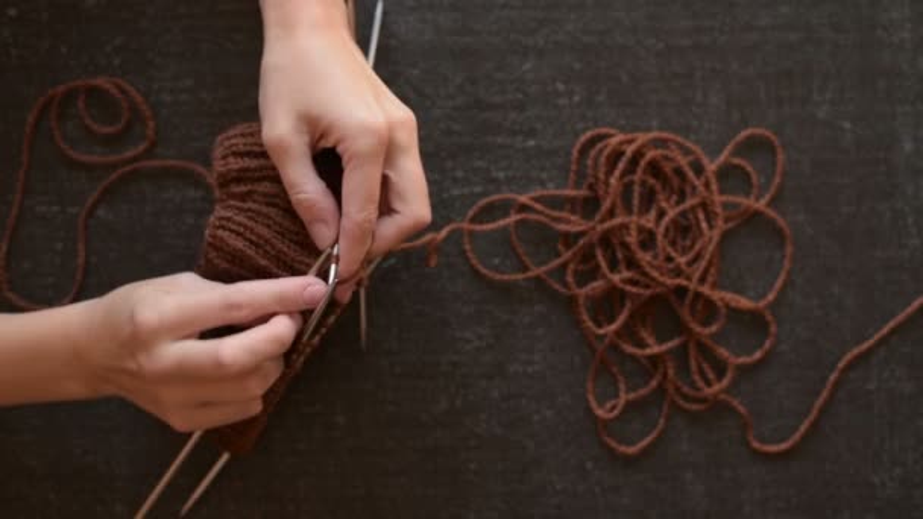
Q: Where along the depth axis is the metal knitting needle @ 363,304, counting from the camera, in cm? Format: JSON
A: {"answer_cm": 85.1}
